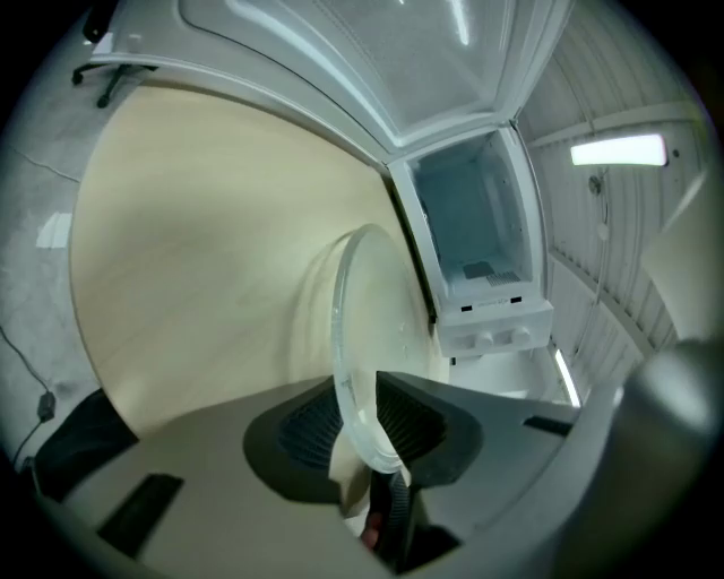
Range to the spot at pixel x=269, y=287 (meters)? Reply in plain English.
The depth of the spot at pixel x=269, y=287 is 0.087 m.
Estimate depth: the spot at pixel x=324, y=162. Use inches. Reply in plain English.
From the lens, the spot at pixel x=324, y=162 is about 5.7 in away.
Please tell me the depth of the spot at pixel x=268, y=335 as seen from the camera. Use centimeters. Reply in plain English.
Relative to the camera, the spot at pixel x=268, y=335 sits at a depth of 8.2 cm.
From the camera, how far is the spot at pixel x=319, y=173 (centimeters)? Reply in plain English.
From where the picture was taken, the spot at pixel x=319, y=173 is about 13.8 cm away.
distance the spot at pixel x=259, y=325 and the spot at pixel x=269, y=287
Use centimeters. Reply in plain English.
The estimated distance from the spot at pixel x=269, y=287 to the spot at pixel x=259, y=325 is 2.1 cm.
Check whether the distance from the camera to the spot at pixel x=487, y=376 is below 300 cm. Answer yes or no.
no
